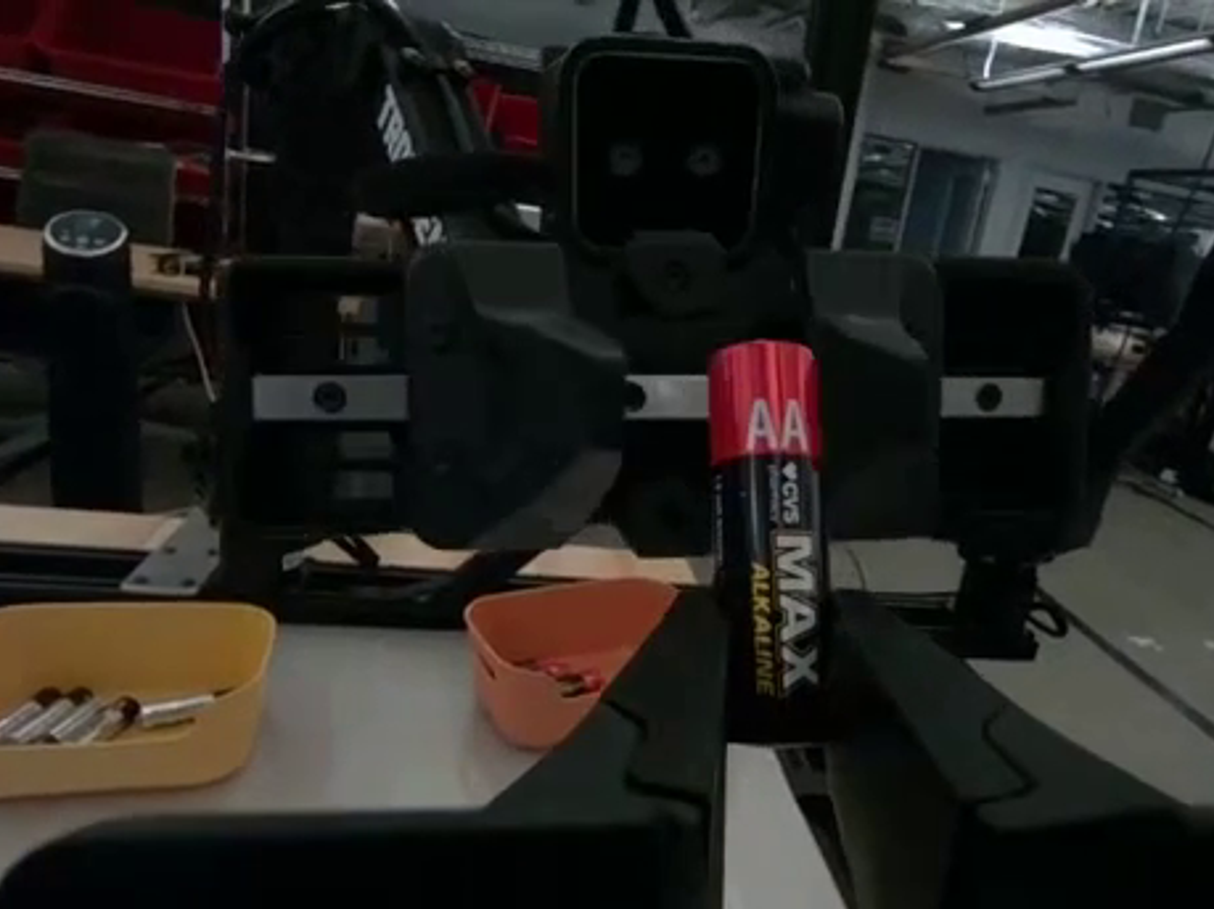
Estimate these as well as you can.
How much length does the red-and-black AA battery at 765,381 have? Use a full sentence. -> The estimated length of the red-and-black AA battery at 765,381 is 5.2 cm.
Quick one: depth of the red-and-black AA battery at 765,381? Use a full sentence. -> From the viewpoint of this photo, the red-and-black AA battery at 765,381 is 11.3 cm away.
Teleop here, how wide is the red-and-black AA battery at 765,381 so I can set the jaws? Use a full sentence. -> The real-world width of the red-and-black AA battery at 765,381 is close to 1.3 cm.
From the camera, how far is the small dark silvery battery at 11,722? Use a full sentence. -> In this image, the depth of the small dark silvery battery at 11,722 is roughly 45.1 cm.
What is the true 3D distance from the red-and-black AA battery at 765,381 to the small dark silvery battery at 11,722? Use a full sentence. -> The straight-line distance between the red-and-black AA battery at 765,381 and the small dark silvery battery at 11,722 is 52.1 cm.
